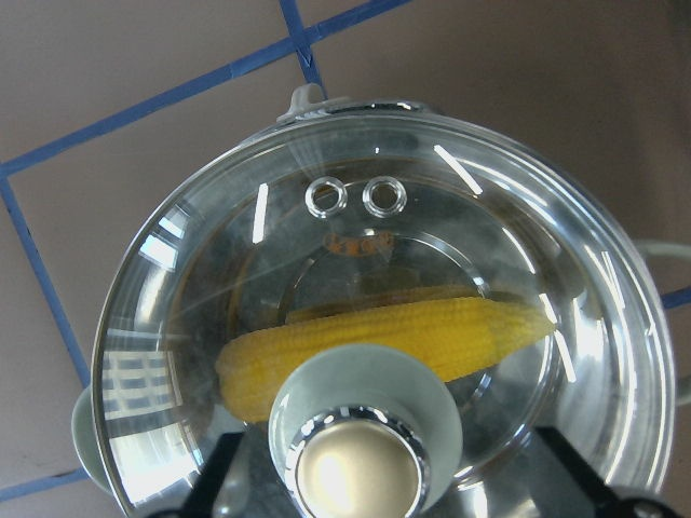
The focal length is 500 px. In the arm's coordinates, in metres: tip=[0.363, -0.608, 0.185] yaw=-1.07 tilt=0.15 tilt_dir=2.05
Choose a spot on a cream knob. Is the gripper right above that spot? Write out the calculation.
Cream knob: pixel (351, 475)
Going straight down, the gripper lands at: (385, 443)
Gap right in the picture ≈ -0.009 m
Gap up in the picture ≈ -0.004 m
Picture right, in the arm's axes = (cos(yaw), sin(yaw)) = (cos(-1.07), sin(-1.07)) = (0.480, -0.877)
Picture up, in the arm's axes = (-sin(yaw), cos(yaw)) = (0.877, 0.480)
Move = gap right * picture right + gap up * picture up = -0.009 * (0.480, -0.877) + (-0.004) * (0.877, 0.480) = (-0.008, 0.006) m
Goal = tip + move = (0.363, -0.608) + (-0.008, 0.006) = (0.355, -0.602) m
Length of the move = sqrt((-0.008)^2 + 0.006^2) = 0.010 m
Lined up (within 0.02 m)? 0.010 < 0.02, so yes
